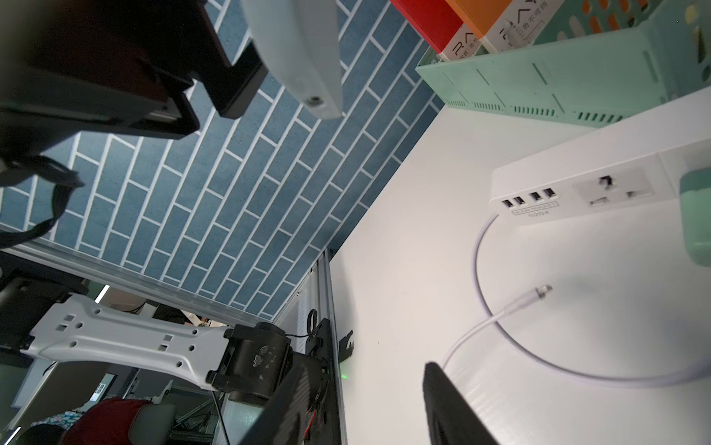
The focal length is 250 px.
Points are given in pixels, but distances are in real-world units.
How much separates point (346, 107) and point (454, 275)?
369 millimetres

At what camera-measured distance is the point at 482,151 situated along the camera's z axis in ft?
1.053

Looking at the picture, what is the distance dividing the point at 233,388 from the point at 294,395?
0.297 meters

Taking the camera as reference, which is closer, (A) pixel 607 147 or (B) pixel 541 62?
(A) pixel 607 147

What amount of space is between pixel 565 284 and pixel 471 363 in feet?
0.301

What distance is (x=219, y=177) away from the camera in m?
0.502

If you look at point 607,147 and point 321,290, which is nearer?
point 607,147

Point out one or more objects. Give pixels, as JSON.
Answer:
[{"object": "mint-green adaptor", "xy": [697, 219]}]

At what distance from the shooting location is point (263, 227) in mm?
572

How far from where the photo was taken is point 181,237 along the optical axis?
546 mm

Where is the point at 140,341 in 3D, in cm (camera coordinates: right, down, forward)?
(-25.0, 12.1, 28.7)

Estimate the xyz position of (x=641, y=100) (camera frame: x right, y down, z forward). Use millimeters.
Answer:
(194, -82, 170)

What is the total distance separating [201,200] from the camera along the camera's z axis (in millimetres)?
517

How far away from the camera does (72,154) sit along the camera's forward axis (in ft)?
1.428

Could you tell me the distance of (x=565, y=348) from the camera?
0.538ft

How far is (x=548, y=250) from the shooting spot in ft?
0.661

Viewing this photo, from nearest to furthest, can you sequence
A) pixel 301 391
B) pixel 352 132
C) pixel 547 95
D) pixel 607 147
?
pixel 301 391 → pixel 607 147 → pixel 547 95 → pixel 352 132

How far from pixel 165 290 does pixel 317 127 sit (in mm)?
508
